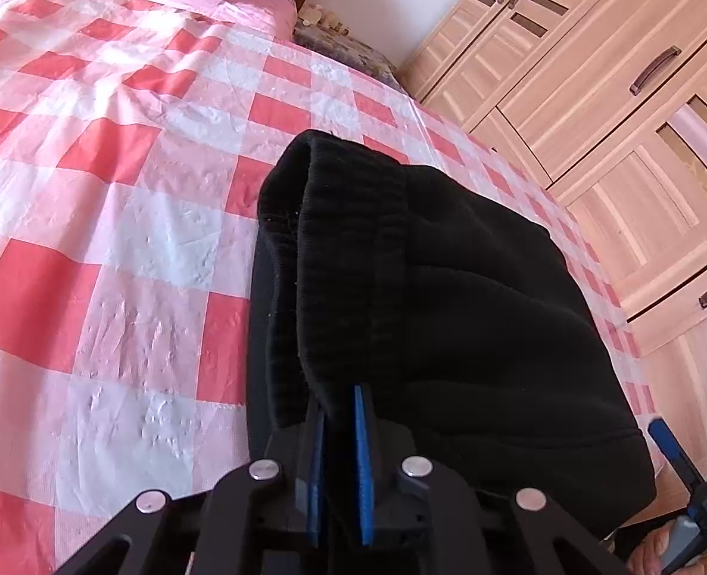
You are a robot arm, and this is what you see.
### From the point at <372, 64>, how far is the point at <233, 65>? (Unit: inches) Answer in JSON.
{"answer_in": 49.8}

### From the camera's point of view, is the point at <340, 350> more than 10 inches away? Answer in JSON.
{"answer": false}

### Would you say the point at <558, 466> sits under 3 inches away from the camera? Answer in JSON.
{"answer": false}

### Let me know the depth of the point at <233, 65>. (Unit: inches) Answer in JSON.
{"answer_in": 12.2}

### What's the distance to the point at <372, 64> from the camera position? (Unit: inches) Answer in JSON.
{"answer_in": 52.6}

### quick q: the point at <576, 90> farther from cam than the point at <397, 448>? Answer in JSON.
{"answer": true}

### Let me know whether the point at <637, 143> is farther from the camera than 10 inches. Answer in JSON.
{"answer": true}

